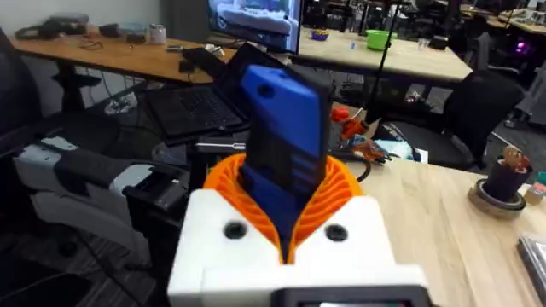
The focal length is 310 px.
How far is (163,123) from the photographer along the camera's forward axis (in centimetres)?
85.1

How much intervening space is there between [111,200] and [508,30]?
503.1cm

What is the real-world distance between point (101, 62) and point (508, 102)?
76.29 inches

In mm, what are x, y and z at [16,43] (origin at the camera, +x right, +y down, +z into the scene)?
(-1234, -497, 1477)

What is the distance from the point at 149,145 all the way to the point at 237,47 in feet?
2.89

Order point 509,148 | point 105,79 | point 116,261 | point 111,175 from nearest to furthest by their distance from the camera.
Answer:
point 111,175 < point 509,148 < point 116,261 < point 105,79

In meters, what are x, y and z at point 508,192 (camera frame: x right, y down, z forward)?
(0.519, 0.098, 0.697)

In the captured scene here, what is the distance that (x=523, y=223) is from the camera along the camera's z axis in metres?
0.70

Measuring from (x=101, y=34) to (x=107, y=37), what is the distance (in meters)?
0.05

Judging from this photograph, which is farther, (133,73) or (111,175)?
(133,73)

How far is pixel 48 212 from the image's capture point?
0.42m

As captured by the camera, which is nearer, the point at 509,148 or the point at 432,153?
the point at 509,148

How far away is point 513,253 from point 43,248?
169.3cm

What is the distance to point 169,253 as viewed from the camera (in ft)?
1.21

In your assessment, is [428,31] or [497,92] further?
[428,31]

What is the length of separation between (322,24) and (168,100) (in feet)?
6.49

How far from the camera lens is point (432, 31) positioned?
508.0cm

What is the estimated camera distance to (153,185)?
14.84 inches

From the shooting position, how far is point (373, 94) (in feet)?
6.77

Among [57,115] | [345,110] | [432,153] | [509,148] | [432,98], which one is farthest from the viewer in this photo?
[432,98]

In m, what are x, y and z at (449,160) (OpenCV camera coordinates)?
(0.924, 0.066, 1.673)

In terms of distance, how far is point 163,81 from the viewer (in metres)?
1.36

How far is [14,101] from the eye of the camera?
54.06 inches
